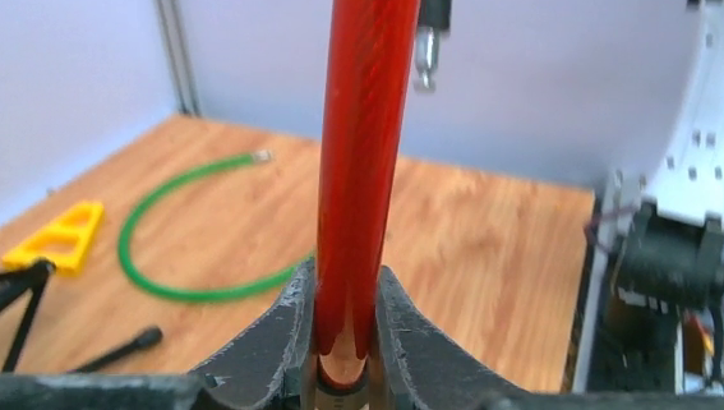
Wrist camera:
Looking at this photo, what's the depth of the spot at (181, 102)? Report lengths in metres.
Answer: 1.011 metres
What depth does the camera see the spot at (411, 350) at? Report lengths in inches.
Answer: 3.5 inches
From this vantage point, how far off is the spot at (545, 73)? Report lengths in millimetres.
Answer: 738 millimetres
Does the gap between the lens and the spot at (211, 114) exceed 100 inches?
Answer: No
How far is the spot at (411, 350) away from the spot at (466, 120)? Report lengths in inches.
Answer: 29.9 inches
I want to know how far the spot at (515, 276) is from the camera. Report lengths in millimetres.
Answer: 612 millimetres
